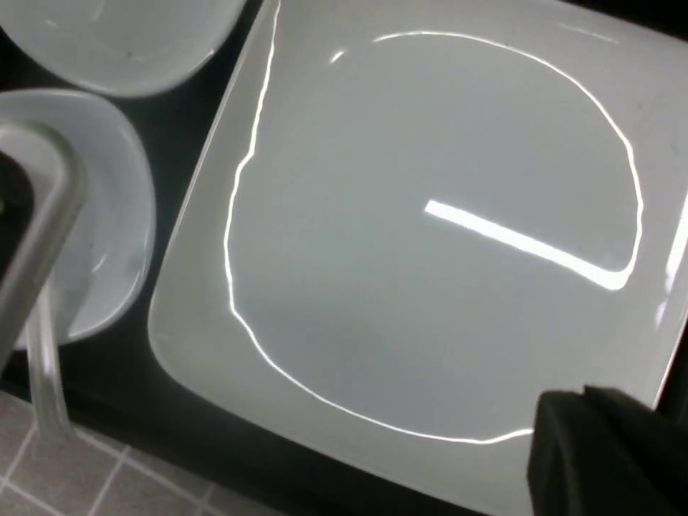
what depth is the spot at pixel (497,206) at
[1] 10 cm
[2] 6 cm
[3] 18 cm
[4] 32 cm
4

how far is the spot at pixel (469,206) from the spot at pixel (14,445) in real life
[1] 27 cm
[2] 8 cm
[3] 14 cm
1

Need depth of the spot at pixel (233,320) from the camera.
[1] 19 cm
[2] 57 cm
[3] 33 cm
3

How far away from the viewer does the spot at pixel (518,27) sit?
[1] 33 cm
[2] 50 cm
1

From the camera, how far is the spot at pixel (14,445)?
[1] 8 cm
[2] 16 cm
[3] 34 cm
3

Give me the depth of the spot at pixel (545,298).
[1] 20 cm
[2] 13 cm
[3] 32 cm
3

